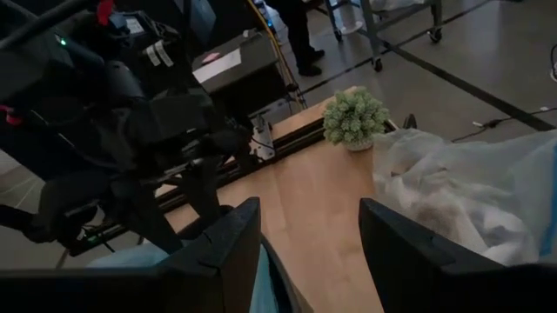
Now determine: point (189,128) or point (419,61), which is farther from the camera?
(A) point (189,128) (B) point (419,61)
B
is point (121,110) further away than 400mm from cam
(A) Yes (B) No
B
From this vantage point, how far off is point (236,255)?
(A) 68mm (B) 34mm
A
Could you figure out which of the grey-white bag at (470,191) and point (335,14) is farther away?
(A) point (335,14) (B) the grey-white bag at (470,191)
A
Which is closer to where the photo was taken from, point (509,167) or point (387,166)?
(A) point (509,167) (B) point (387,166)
A
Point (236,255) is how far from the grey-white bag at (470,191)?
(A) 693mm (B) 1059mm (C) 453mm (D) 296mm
C
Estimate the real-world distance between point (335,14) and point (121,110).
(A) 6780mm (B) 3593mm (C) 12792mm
B
